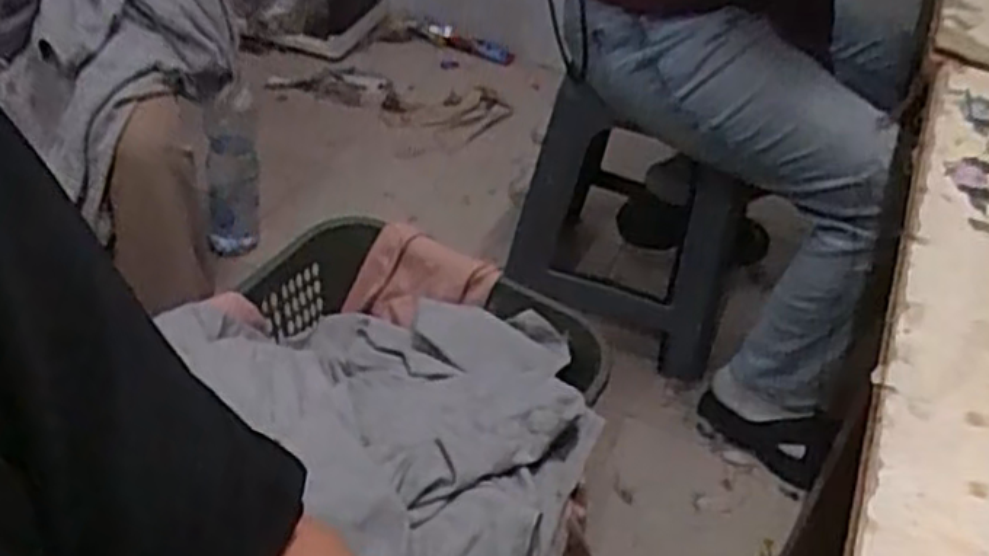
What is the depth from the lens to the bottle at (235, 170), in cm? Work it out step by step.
Opposite edges: (230, 86), (235, 256)
Actual size across the view ~ 29.1 cm
Size in the image = sqrt((235 - 230)**2 + (256 - 86)**2) = 170 px
Focal length ~ 970 px
Depth = focal length * actual size / size in the image = 970 * 29.1 / 170 = 166.0 cm
